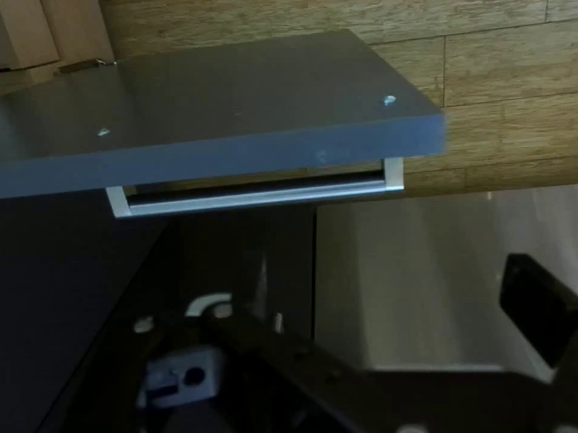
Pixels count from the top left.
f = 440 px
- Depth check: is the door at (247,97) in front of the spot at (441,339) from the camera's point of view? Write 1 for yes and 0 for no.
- 1
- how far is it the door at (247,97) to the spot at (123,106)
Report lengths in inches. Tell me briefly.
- Between the door at (247,97) and the spot at (123,106), the distance is 3.9 in.
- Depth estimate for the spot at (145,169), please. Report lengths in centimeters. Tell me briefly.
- The spot at (145,169) lies at roughly 21.9 cm from the camera.
